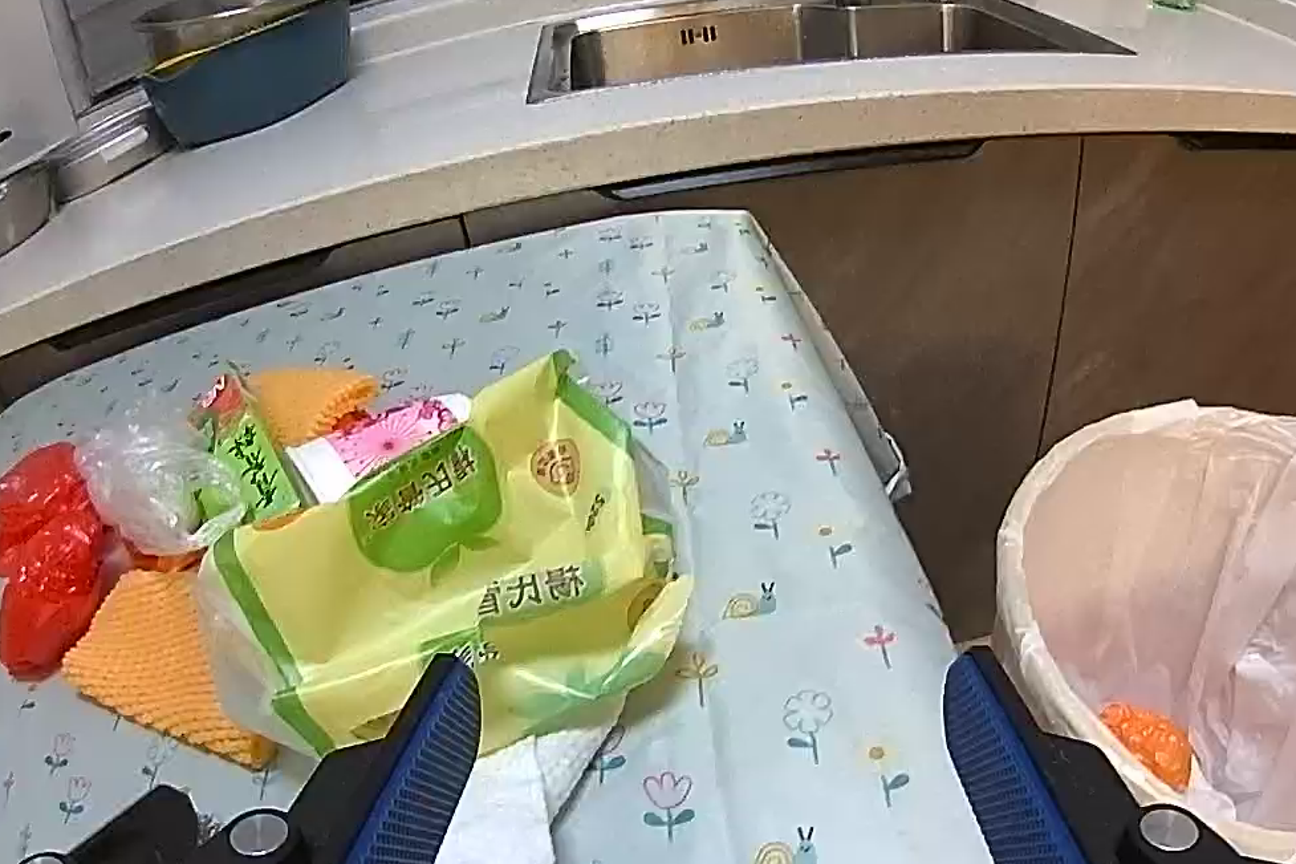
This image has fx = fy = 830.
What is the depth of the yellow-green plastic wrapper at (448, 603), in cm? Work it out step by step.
True size: about 9.2 cm
Endpoints: (375, 472), (523, 735)
Size in the image = sqrt((523 - 375)^2 + (735 - 472)^2) = 302 px
Distance = focal length * true size / size in the image = 830 * 9.2 / 302 = 25.3 cm
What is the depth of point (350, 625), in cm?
23.5
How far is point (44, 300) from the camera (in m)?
0.516
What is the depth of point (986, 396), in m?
0.767
